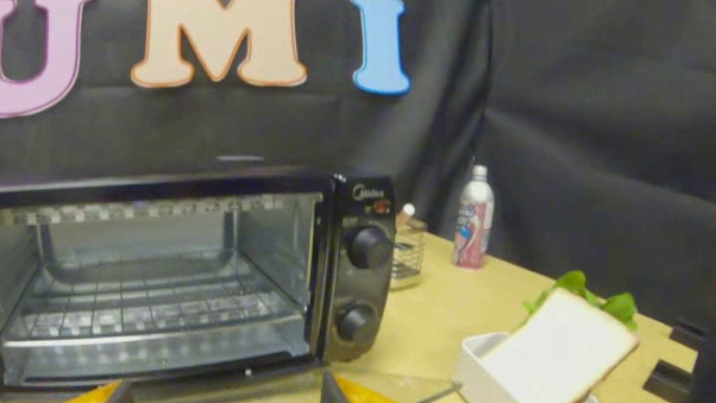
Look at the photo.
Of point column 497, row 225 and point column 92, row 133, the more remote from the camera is point column 497, row 225.
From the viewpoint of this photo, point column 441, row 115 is 1005 mm away.
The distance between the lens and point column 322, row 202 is 286 mm.
